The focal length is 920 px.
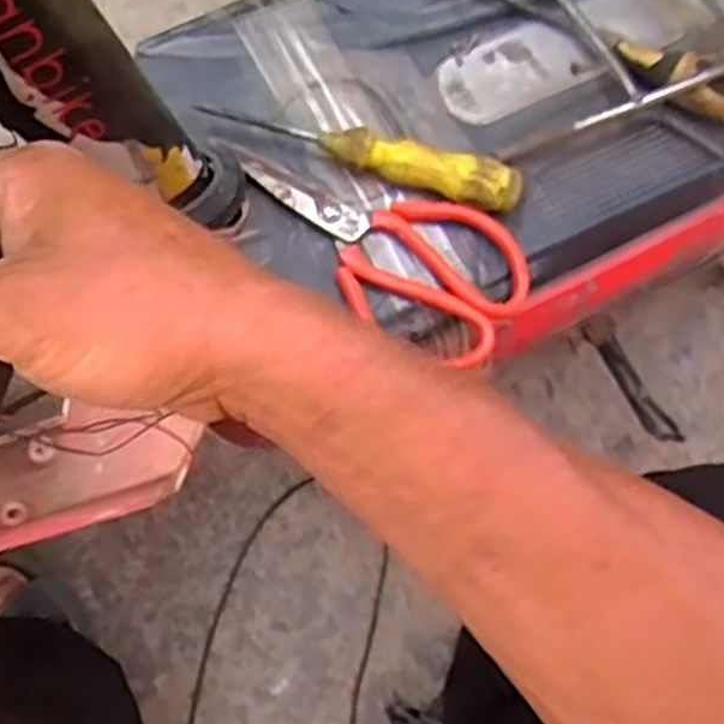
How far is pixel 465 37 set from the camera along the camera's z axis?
0.596 m

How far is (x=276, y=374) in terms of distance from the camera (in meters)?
0.262

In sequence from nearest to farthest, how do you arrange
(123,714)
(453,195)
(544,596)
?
(544,596) → (453,195) → (123,714)

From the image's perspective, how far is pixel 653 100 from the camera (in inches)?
22.39

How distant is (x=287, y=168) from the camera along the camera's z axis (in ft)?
1.810

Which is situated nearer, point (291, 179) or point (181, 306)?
point (181, 306)

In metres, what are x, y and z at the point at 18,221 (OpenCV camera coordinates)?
(-0.099, -0.040, 0.260)

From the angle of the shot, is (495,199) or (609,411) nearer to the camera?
(495,199)

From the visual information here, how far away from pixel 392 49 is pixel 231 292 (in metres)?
0.385

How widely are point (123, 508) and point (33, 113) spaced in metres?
0.229

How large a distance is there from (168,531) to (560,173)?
50.9 centimetres

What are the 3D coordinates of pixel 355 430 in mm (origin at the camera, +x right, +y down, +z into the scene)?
(-2, 20, 269)

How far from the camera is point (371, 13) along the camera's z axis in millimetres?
605

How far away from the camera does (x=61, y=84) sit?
1.236ft

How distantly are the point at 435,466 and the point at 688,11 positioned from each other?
18.68 inches

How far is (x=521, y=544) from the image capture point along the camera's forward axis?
10.75 inches

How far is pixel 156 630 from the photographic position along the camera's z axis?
822 millimetres

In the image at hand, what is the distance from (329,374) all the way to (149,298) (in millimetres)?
54

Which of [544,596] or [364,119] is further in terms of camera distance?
[364,119]

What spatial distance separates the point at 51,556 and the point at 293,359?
0.651m

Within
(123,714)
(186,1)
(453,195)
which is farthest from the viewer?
(186,1)

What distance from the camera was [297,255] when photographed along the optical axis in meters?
0.539

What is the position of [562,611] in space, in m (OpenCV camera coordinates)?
(0.059, 0.073, 0.275)
